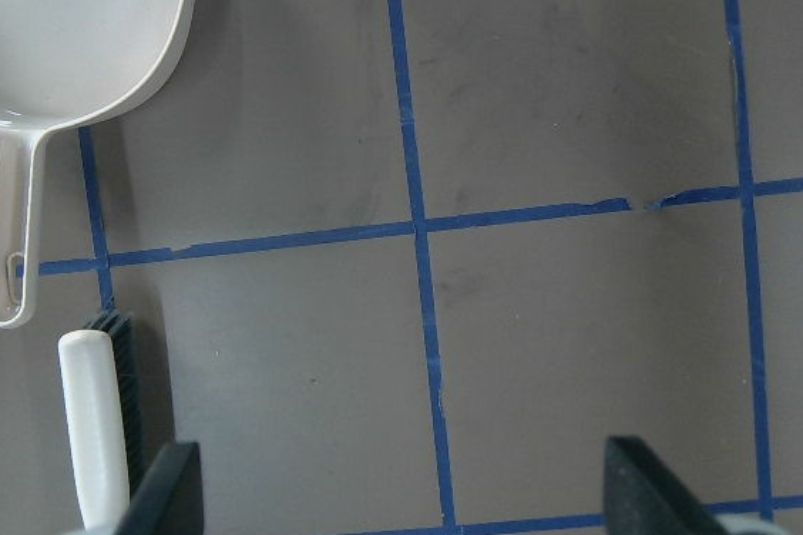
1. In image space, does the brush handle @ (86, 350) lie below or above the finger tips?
Above
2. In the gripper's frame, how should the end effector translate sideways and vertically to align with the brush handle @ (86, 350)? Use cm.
Left: 19.7cm and down: 6.4cm
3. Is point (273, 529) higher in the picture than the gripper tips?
No
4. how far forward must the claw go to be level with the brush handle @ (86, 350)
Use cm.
Around 29.3cm
